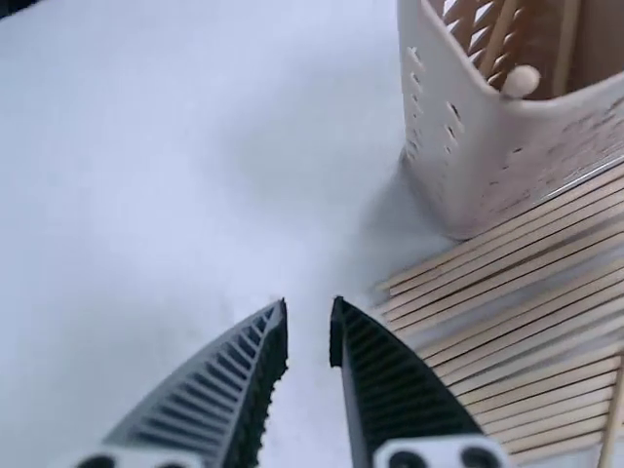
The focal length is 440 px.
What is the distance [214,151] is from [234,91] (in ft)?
0.144

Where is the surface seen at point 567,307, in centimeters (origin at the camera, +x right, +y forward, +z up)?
(13.7, 23.0, -4.1)

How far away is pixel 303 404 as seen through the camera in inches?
9.85

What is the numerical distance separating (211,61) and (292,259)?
152mm

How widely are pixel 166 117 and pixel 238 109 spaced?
0.053 m

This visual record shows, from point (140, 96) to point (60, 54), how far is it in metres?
0.086

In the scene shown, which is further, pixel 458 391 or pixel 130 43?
pixel 130 43

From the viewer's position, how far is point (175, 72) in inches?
12.33

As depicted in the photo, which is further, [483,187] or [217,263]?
[217,263]

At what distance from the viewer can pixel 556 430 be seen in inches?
8.86

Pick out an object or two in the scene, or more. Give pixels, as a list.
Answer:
- basket [487,137]

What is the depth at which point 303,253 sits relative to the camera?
26.6 centimetres

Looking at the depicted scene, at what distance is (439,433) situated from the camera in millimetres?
84

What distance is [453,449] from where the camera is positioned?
0.256 feet

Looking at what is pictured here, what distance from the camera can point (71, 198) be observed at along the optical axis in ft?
1.018

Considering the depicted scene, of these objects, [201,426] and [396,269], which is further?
[396,269]

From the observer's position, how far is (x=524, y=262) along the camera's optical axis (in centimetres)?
23.7

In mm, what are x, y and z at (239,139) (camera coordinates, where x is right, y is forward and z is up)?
(-42, 292, 59)
